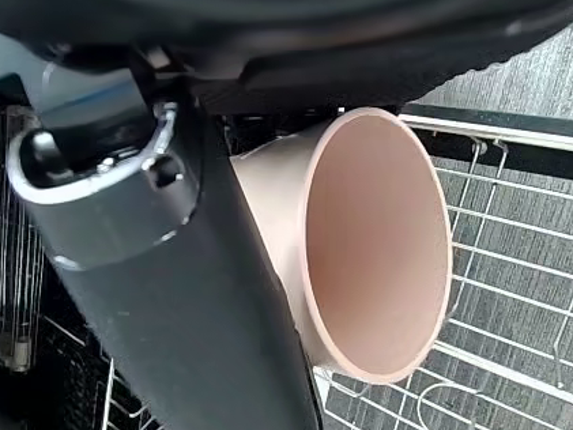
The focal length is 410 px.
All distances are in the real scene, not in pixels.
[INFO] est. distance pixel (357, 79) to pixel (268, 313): 4.3 centimeters
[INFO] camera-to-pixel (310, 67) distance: 6.1 centimeters
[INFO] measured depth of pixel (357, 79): 7.0 centimeters
